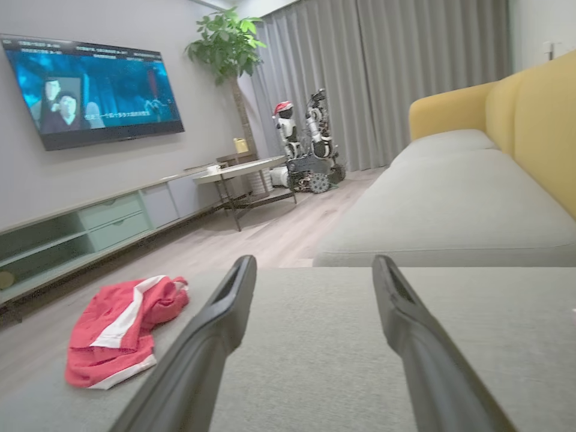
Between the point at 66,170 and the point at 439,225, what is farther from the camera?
the point at 66,170

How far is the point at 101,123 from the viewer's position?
2.38m

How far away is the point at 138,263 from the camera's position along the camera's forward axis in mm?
2159

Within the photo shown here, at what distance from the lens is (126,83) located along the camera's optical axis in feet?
8.45

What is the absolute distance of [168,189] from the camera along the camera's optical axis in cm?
251.9

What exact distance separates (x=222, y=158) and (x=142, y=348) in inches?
116.85

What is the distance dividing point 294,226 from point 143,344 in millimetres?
1742

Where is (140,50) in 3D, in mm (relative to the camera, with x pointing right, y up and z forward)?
(-1251, 1408, 2712)

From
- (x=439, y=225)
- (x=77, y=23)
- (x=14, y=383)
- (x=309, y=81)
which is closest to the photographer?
(x=439, y=225)

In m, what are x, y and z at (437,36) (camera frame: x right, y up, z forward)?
(1.531, 1.839, 3.036)

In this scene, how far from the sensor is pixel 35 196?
6.523 ft

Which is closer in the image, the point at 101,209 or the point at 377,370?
the point at 377,370

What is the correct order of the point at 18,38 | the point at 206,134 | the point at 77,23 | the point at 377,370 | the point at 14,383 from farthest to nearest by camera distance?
the point at 206,134 → the point at 77,23 → the point at 18,38 → the point at 14,383 → the point at 377,370

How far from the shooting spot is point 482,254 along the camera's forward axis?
52.6cm

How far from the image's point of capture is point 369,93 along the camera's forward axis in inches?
138.36

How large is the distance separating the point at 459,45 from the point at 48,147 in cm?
365.7

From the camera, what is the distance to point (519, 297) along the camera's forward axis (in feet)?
1.01

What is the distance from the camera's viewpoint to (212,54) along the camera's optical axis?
3289 mm

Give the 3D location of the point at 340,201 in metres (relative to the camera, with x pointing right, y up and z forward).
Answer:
(0.452, 0.123, 2.519)

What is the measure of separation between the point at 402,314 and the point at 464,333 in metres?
0.26

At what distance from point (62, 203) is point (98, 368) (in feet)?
7.21

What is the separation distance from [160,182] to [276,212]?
959mm
